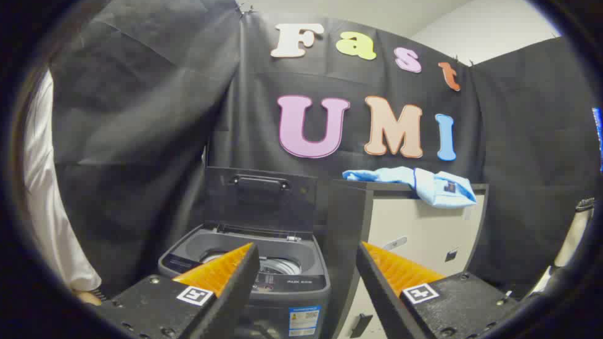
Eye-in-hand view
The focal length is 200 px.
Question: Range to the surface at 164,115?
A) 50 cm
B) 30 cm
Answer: A

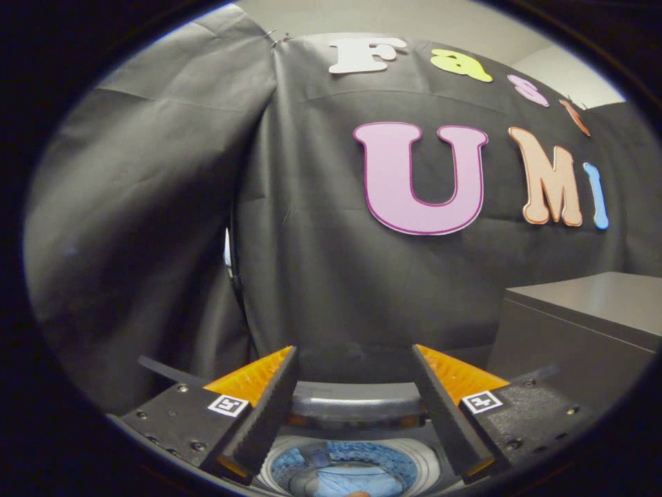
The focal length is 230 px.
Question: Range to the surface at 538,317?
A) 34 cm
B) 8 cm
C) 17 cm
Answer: C

